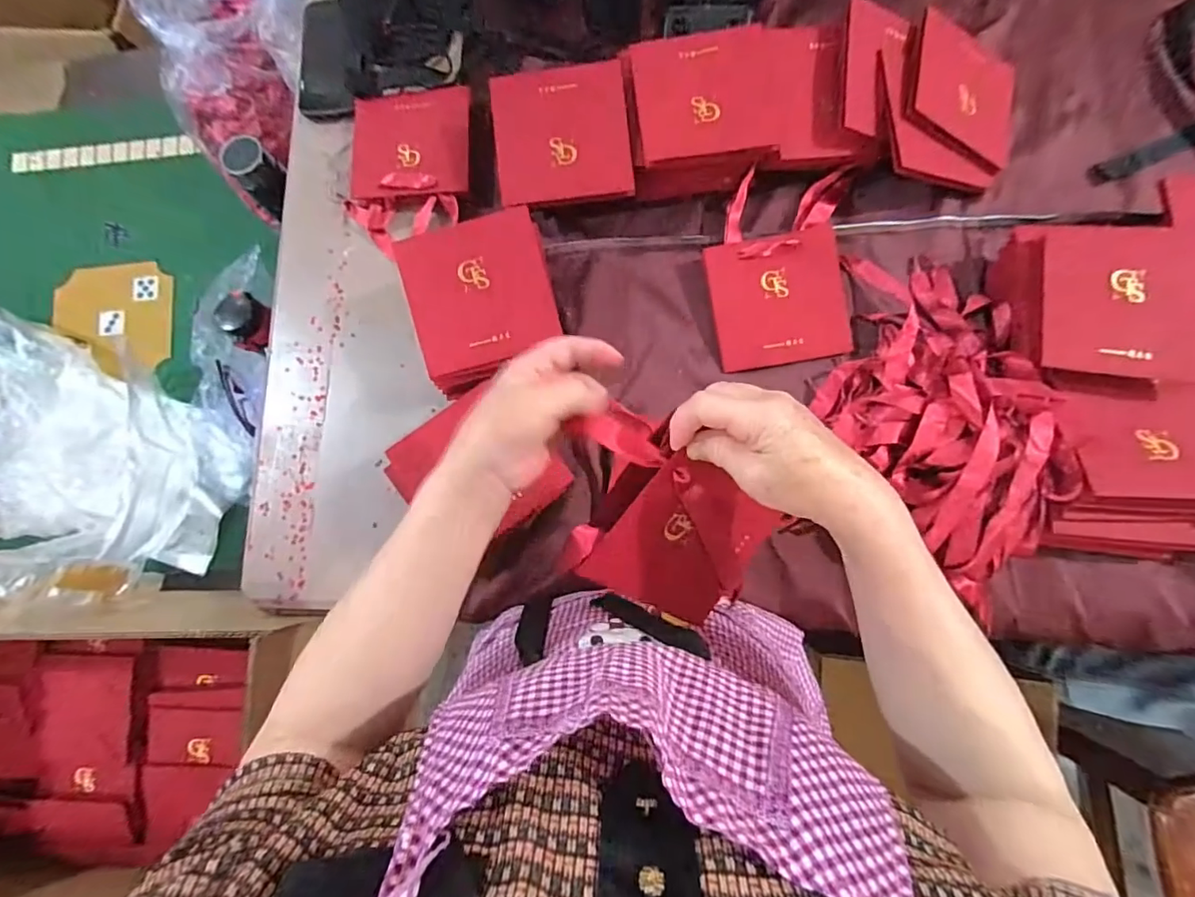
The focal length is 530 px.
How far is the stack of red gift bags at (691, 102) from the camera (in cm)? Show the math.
Opposite edges: (696, 34), (712, 192)
Actual size ≈ 17.7 cm
Size in pixels = √((712 − 696)² + (192 − 34)²) = 159 px
Distance from the camera = focal length × actual size ÷ size in pixels = 530 × 17.7 ÷ 159 = 59.0 cm
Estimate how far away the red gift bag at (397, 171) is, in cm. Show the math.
Opposite edges: (390, 96), (390, 257)
Actual size ≈ 19.2 cm
Size in pixels = 257 − 96 = 161 px
Distance from the camera = focal length × actual size ÷ size in pixels = 530 × 19.2 ÷ 161 = 63.2 cm
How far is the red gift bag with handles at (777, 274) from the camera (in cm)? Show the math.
Opposite edges: (754, 168), (754, 369)
Actual size ≈ 22.2 cm
Size in pixels = 369 − 168 = 201 px
Distance from the camera = focal length × actual size ÷ size in pixels = 530 × 22.2 ÷ 201 = 58.5 cm
